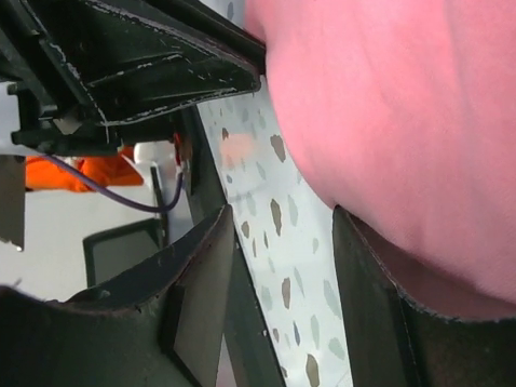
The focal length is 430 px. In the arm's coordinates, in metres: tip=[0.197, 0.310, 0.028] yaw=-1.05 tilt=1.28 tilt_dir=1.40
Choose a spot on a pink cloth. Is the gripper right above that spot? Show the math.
Pink cloth: at (420, 151)
Spot straight below the gripper: (327, 211)
Error right in the picture ~ 0.054 m
Error up in the picture ~ 0.032 m
Picture right, in the arm's axes = (cos(yaw), sin(yaw)) = (cos(-1.05), sin(-1.05)) = (0.498, -0.867)
Picture up, in the arm's axes = (-sin(yaw), cos(yaw)) = (0.867, 0.498)
Move = error right * picture right + error up * picture up = 0.054 * (0.498, -0.867) + 0.032 * (0.867, 0.498) = (0.055, -0.031) m
New position = tip + move = (0.197, 0.310) + (0.055, -0.031) = (0.252, 0.279) m
Distance to move = sqrt(0.055**2 + (-0.031)**2) = 0.063 m
Lined up (within 0.02 m)? 0.063 >= 0.02, so no
